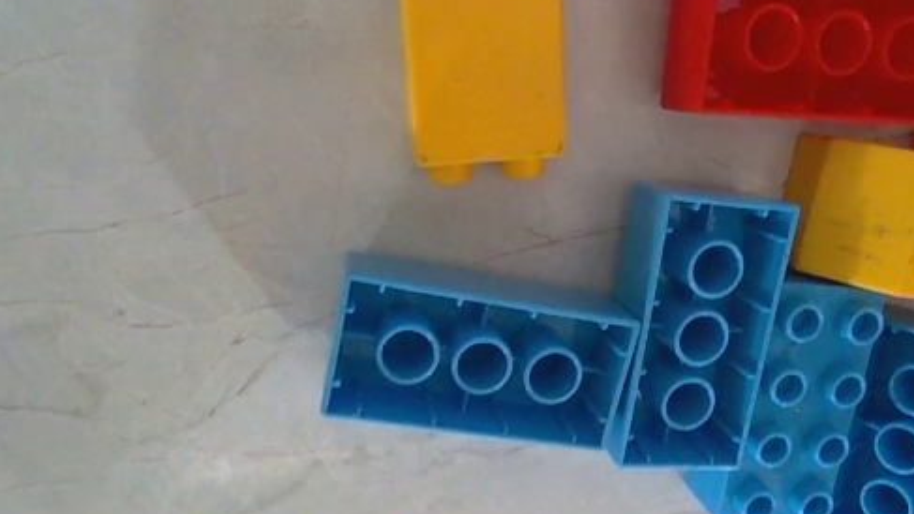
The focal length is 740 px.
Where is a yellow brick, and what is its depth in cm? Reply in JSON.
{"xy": [892, 214], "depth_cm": 16.2}
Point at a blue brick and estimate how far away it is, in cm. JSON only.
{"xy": [441, 347], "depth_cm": 15.9}
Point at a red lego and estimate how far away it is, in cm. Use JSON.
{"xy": [792, 36], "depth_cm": 14.9}
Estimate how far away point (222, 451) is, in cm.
17.5
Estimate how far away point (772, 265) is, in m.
0.163
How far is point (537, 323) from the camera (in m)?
0.163
